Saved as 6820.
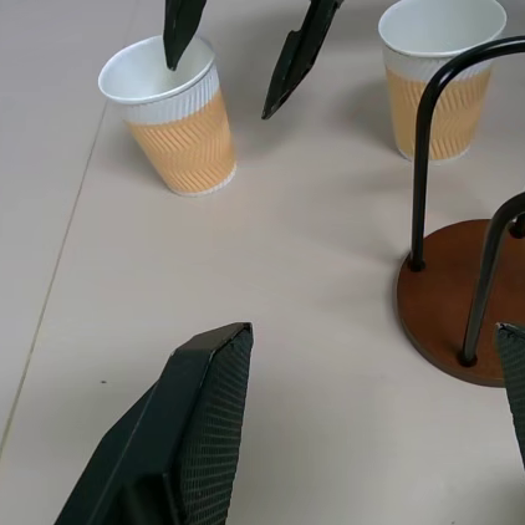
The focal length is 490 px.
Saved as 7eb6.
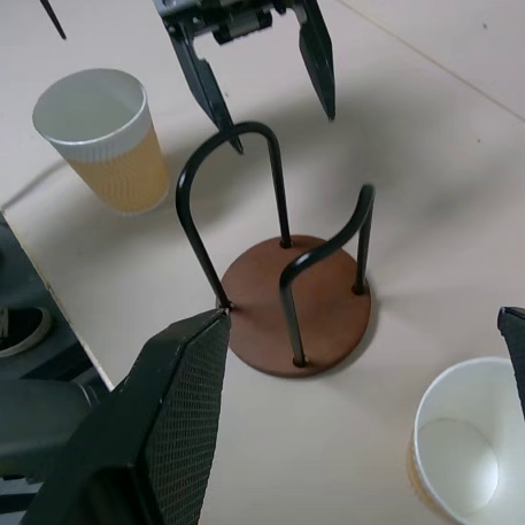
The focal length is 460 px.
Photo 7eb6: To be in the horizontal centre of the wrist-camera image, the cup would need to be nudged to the right.
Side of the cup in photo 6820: left.
